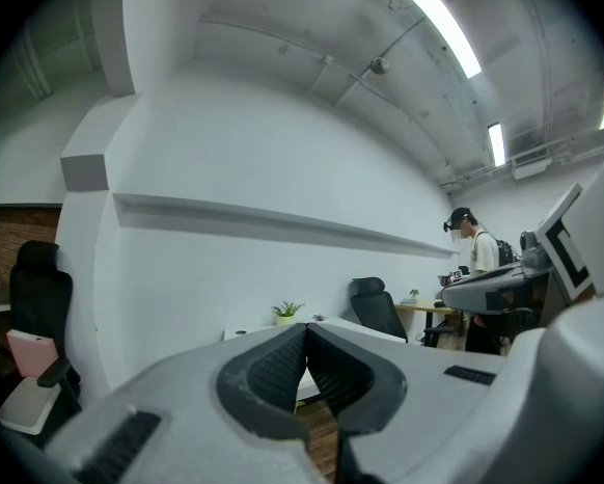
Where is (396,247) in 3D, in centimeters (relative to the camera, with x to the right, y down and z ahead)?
(118.1, 6.6, 177.0)

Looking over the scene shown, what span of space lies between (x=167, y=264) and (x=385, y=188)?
2106 millimetres

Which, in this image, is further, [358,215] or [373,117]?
[373,117]

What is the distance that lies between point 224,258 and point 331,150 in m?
1.30

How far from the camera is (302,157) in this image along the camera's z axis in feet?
3.81

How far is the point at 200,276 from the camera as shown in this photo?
83.5cm

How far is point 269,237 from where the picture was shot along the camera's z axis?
107.7 centimetres

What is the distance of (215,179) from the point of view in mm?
827

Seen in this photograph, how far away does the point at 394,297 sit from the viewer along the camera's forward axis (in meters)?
1.59

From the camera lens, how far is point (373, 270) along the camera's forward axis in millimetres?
1487

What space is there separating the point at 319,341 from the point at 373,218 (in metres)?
1.49

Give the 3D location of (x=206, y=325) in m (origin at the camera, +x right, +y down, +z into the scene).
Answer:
(-0.578, 0.498, 0.786)

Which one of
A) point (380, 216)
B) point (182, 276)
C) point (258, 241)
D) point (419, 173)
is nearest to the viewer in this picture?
point (182, 276)

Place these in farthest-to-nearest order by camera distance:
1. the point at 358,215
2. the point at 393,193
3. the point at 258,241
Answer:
1. the point at 393,193
2. the point at 358,215
3. the point at 258,241

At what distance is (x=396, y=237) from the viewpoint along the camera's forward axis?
1.59 m

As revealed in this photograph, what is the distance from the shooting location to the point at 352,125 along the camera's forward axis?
166.6cm

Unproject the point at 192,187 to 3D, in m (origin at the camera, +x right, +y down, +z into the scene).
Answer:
(-0.616, -0.311, 0.758)

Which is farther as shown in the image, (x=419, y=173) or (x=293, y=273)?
(x=419, y=173)

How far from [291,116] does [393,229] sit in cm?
151.0

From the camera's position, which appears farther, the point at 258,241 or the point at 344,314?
the point at 344,314

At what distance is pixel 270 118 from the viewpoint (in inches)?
43.54

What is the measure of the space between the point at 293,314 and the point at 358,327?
427mm

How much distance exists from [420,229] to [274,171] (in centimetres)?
209.3
